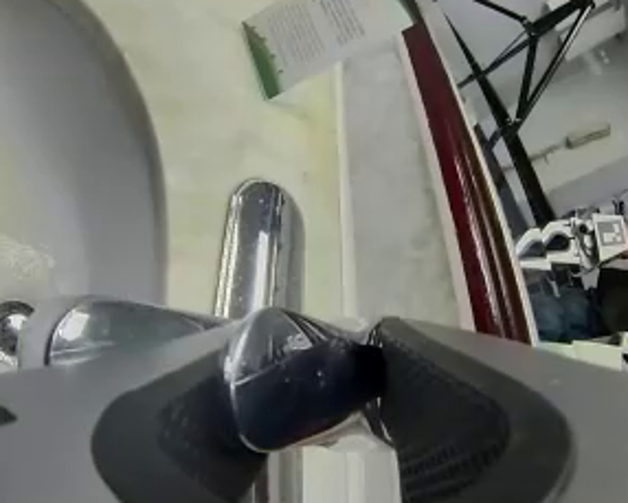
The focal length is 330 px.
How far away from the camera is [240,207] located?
0.224 metres

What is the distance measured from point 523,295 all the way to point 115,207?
0.283 m

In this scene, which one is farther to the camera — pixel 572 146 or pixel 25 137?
pixel 572 146

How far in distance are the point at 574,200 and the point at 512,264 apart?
1800mm

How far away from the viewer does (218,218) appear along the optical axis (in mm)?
214

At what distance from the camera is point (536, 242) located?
581 millimetres

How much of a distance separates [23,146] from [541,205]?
1887 millimetres

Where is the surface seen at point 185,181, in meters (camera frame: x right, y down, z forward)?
(-0.082, -0.042, 0.202)

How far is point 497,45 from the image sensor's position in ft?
3.949

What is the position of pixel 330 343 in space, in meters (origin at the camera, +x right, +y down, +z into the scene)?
(0.005, 0.029, 0.108)

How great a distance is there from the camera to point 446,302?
0.726 feet

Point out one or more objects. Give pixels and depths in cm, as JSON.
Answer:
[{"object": "faucet lever", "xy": [284, 372], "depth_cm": 9.8}]

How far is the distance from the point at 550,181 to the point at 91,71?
1779 millimetres

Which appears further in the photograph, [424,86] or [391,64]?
[391,64]

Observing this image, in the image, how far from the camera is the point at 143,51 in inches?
7.51

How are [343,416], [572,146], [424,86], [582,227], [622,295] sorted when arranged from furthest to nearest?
[572,146] → [622,295] → [582,227] → [424,86] → [343,416]

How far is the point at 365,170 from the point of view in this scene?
0.308 metres

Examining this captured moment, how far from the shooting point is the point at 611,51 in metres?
1.099
